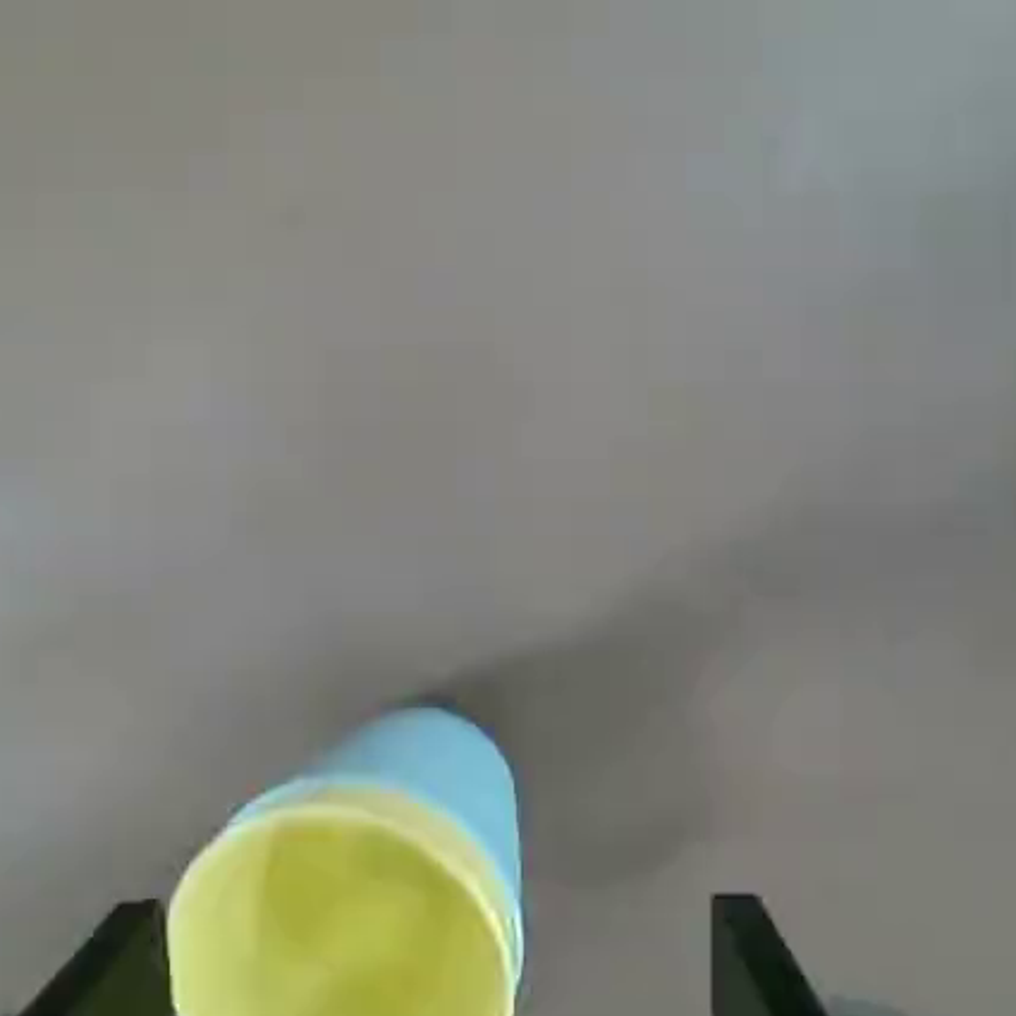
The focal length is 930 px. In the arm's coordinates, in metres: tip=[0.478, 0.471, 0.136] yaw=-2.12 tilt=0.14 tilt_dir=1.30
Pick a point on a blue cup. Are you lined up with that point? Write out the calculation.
Blue cup: pixel (450, 761)
Spot straight below the gripper: (531, 689)
Error right in the image ≈ -0.016 m
Error up in the image ≈ -0.005 m
Image right, in the arm's axes = (cos(yaw), sin(yaw)) = (cos(-2.12), sin(-2.12)) = (-0.522, -0.853)
Image up, in the arm's axes = (-sin(yaw), cos(yaw)) = (0.853, -0.522)
Move = error right × image right + error up × image up = -0.016 × (-0.522, -0.853) + (-0.005) × (0.853, -0.522) = (0.004, 0.016) m
New position = tip + move = (0.478, 0.471) + (0.004, 0.016) = (0.482, 0.487) m
Length of the move = √(0.004² + 0.016²) = 0.016 m
Lined up (within 0.02 m)? 0.016 < 0.02, so yes
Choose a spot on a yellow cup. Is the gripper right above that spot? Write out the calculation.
Yellow cup: pixel (347, 966)
Spot straight below the gripper: (531, 689)
Error right in the image ≈ -0.034 m
Error up in the image ≈ -0.043 m
Image right, in the arm's axes = (cos(yaw), sin(yaw)) = (cos(-2.12), sin(-2.12)) = (-0.522, -0.853)
Image up, in the arm's axes = (-sin(yaw), cos(yaw)) = (0.853, -0.522)
Move = error right × image right + error up × image up = -0.034 × (-0.522, -0.853) + (-0.043) × (0.853, -0.522) = (-0.019, 0.051) m
New position = tip + move = (0.478, 0.471) + (-0.019, 0.051) = (0.459, 0.522) m
Length of the move = √((-0.019)² + 0.051²) = 0.054 m
Lined up (within 0.02 m)? 0.054 ≥ 0.02, so no
